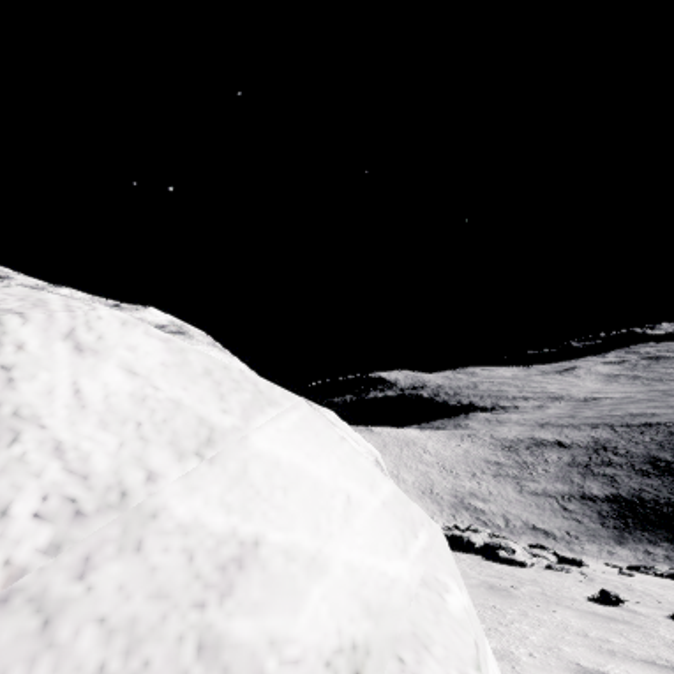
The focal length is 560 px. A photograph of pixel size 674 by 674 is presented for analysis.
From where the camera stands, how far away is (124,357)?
1.75 meters

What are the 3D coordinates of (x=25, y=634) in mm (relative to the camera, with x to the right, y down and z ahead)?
(-538, 526, 994)

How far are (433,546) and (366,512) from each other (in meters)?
0.26

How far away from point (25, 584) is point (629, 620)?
831 centimetres

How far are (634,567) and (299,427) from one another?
78.8 ft

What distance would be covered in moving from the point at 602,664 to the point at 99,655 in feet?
17.8

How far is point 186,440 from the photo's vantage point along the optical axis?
60.0 inches

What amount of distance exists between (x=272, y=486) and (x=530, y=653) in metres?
4.77

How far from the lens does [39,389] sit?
1529mm

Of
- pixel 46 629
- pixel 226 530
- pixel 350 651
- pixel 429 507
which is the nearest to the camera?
pixel 46 629

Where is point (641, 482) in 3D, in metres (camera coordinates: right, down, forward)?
(42.41, 20.51, 72.51)

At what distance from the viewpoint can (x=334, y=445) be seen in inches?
69.2

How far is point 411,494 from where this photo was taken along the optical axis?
7109cm

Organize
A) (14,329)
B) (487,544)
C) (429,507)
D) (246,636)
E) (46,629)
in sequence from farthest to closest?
1. (429,507)
2. (487,544)
3. (14,329)
4. (246,636)
5. (46,629)

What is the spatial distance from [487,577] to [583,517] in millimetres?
64751

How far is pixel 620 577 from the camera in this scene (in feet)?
42.6

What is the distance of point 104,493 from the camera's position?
4.26 feet

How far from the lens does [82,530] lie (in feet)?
3.93

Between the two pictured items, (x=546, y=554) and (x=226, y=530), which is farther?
(x=546, y=554)

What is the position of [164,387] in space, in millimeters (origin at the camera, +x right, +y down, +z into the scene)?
(-487, 161, 1689)

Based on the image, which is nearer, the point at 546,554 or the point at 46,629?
the point at 46,629

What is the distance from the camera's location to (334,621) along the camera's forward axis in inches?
48.7

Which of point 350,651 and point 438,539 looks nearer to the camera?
point 350,651
